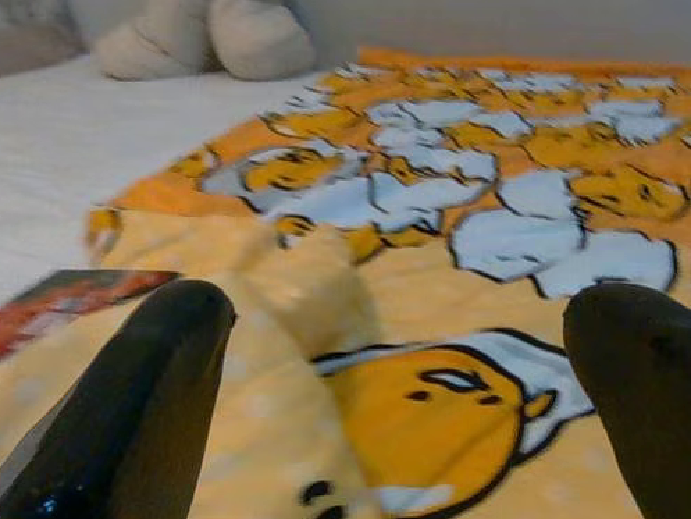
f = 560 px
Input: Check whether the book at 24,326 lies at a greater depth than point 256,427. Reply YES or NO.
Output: YES.
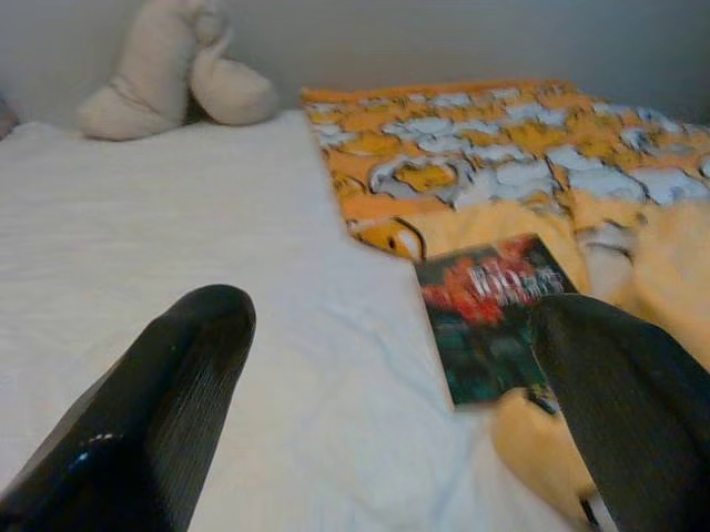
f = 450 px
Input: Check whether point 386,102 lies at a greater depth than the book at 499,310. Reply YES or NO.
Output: YES.
